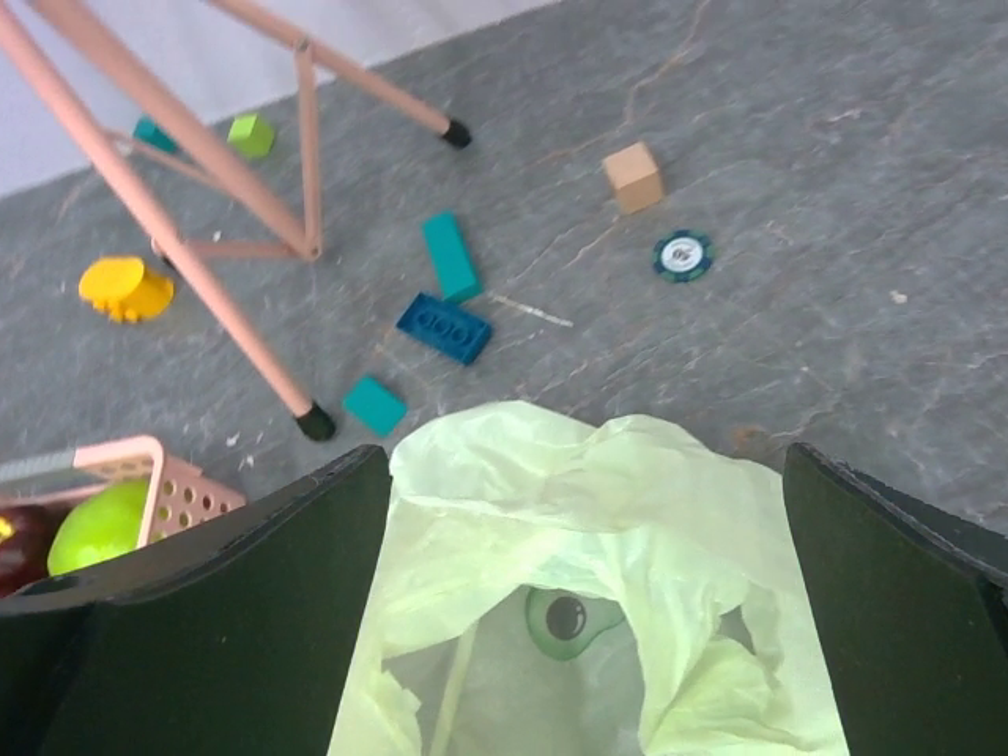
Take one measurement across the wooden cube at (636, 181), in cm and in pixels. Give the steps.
Physical size ≈ 4.2 cm
Endpoints: (620, 149), (648, 206)
Size in the image = √((648 - 620)² + (206 - 149)²) = 64 px
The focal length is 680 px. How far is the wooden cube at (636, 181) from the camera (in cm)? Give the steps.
Distance from the camera = focal length × physical size / size in the image = 680 × 4.2 / 64 = 44.6 cm
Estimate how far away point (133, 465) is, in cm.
39.6
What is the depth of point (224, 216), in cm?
58.3
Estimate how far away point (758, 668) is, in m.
0.273
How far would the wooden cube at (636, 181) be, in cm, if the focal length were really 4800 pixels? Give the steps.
Distance from the camera = focal length × physical size / size in the image = 4800 × 4.2 / 64 = 315.0 cm
